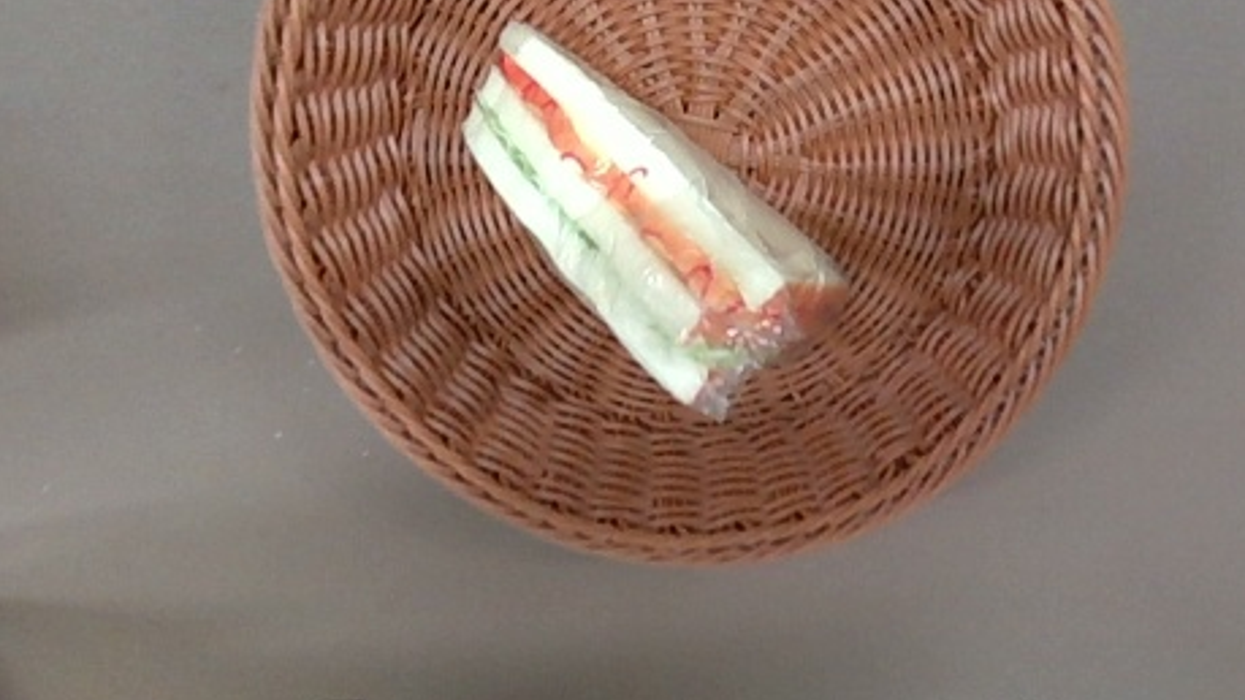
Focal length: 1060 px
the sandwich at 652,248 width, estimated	2 inches
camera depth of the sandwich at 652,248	12 inches
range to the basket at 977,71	15 inches
